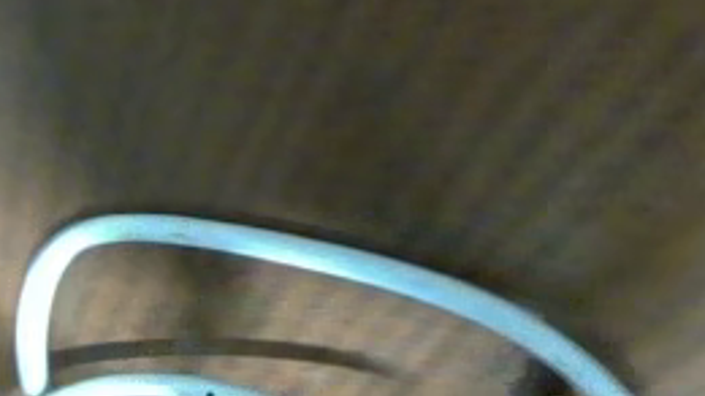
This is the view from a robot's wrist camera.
point <568, 237> or point <104, 283> farther away ... Point <104, 283>
point <166, 332> range from camera ... 0.111 metres
point <603, 42> z distance from camera ... 0.064 metres
point <671, 44> depth from viewpoint ... 0.062 metres
range point <394, 337> to point <671, 44> ... 0.046 metres
camera depth of point <250, 305> ... 0.101 metres
